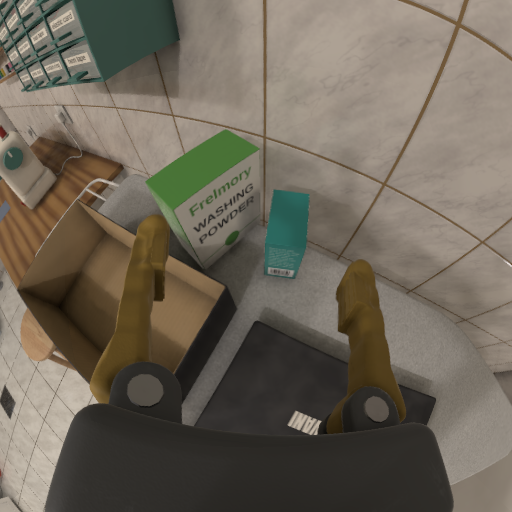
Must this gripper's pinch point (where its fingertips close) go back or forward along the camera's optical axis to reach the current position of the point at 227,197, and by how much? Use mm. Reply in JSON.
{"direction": "forward", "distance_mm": 166}

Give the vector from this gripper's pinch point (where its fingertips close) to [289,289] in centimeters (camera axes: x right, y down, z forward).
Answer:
(5.1, 5.2, 24.3)

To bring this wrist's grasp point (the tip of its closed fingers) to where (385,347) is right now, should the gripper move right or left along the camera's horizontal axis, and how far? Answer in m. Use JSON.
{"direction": "right", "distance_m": 0.049}

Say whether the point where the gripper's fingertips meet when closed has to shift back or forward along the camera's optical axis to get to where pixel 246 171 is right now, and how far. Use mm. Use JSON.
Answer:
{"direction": "forward", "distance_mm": 157}

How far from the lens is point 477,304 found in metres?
0.385

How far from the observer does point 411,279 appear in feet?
1.522

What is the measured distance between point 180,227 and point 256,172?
0.123m

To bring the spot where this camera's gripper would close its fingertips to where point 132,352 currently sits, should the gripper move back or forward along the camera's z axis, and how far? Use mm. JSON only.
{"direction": "back", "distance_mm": 77}

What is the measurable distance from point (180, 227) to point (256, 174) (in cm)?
12.3

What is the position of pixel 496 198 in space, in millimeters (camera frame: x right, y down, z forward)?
(323, -77, 207)

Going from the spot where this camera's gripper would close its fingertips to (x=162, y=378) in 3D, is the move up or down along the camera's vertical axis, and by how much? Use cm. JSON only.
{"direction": "down", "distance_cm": 3.0}

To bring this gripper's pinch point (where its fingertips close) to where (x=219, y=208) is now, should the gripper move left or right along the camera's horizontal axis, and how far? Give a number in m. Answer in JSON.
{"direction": "left", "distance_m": 0.049}

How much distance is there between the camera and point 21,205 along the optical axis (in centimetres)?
65.4

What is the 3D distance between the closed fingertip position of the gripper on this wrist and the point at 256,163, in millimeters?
200

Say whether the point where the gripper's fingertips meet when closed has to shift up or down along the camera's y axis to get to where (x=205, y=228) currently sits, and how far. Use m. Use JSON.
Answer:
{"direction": "up", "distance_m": 0.037}

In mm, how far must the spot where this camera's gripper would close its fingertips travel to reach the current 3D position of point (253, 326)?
208

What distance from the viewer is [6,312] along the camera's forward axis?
1204 mm

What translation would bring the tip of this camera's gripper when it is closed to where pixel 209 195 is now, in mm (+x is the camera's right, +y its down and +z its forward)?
(-56, -71, 136)

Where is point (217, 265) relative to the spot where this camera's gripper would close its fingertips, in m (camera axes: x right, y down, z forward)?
(-0.066, 0.015, 0.263)

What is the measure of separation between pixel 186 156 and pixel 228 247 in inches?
6.77
